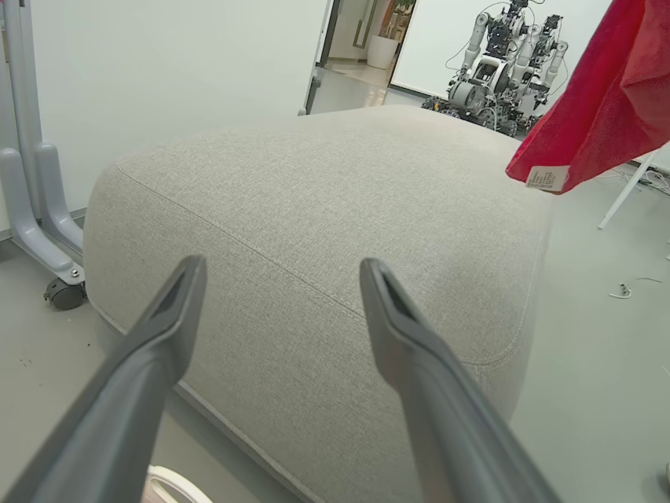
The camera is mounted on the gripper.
**Question:** Is the spot at <17, 37> more distant from the camera than 0.23 m?
**Answer:** Yes

**Question:** Tell me how far it is between the spot at <296, 371> and the spot at <130, 56>. Answer in meters. Leave out the unit.
**Answer:** 0.73

**Question:** Distance of the spot at <296, 371> from camera < 0.1 m?
**Answer:** No

